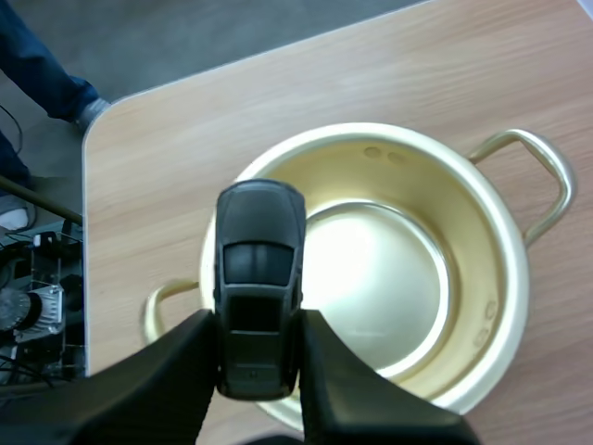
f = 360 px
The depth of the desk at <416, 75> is 29 cm.
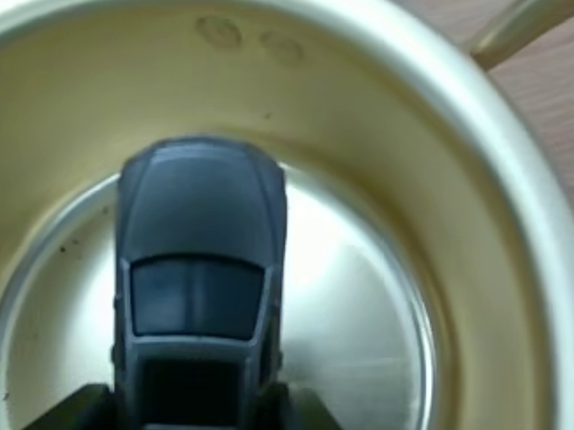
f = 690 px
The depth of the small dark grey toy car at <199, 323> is 10 cm.
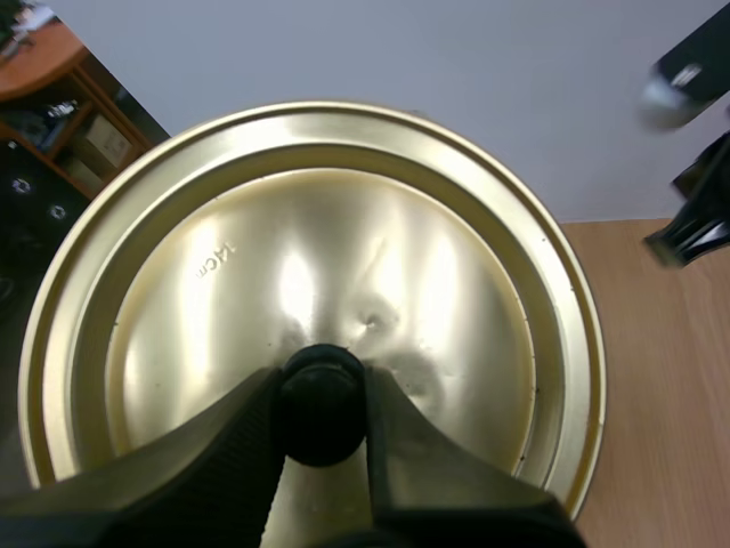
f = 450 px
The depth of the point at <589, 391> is 13 cm.
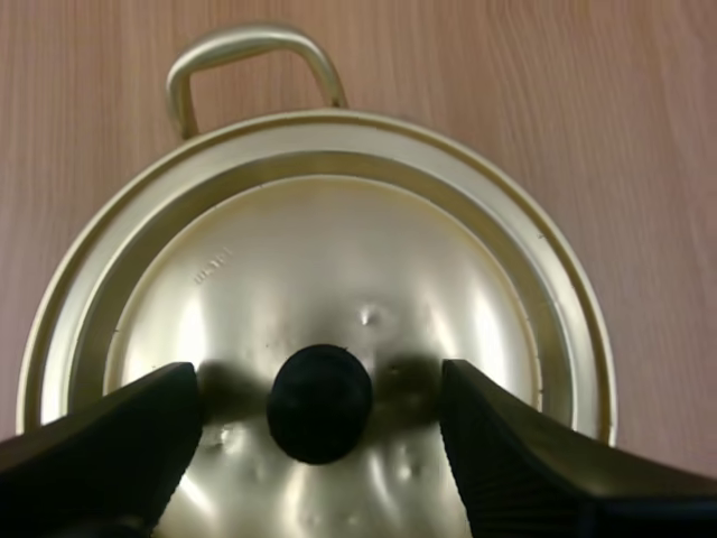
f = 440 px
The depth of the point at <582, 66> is 22 cm.
